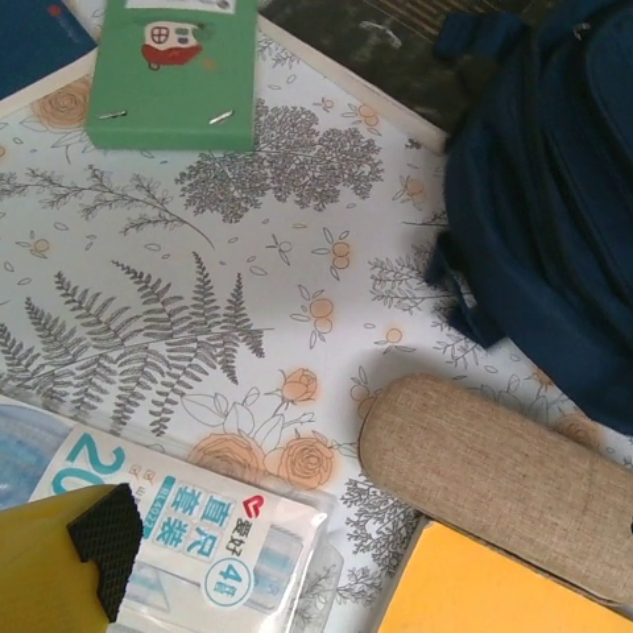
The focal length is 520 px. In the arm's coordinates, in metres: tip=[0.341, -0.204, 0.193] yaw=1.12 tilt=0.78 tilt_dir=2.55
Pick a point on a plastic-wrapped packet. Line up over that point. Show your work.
Plastic-wrapped packet: at (230, 546)
Going straight down, the gripper lands at: (340, 493)
Gap right in the image ≈ -0.053 m
Gap up in the image ≈ -0.024 m
Image right, in the arm's axes = (cos(yaw), sin(yaw)) = (cos(1.12), sin(1.12)) = (0.436, 0.900)
Image up, in the arm's axes = (-sin(yaw), cos(yaw)) = (-0.900, 0.436)
Move = gap right · image right + gap up · image up = -0.053 · (0.436, 0.900) + (-0.024) · (-0.900, 0.436) = (-0.002, -0.058) m
Goal = tip + move = (0.341, -0.204) + (-0.002, -0.058) = (0.339, -0.262) m
Distance to move = √((-0.002)² + (-0.058)²) = 0.058 m
Lined up already (within 0.02 m)? 0.058 ≥ 0.02, so no
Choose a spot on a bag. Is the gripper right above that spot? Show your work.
Bag: at (621, 190)
Going straight down, the gripper lands at: (340, 493)
Gap right in the image ≈ 0.137 m
Gap up in the image ≈ 0.144 m
Image right, in the arm's axes = (cos(yaw), sin(yaw)) = (cos(1.12), sin(1.12)) = (0.436, 0.900)
Image up, in the arm's axes = (-sin(yaw), cos(yaw)) = (-0.900, 0.436)
Move = gap right · image right + gap up · image up = 0.137 · (0.436, 0.900) + 0.144 · (-0.900, 0.436) = (-0.070, 0.186) m
Goal = tip + move = (0.341, -0.204) + (-0.070, 0.186) = (0.271, -0.018) m
Distance to move = √((-0.070)² + 0.186²) = 0.199 m
Lined up (within 0.02 m)? 0.199 ≥ 0.02, so no
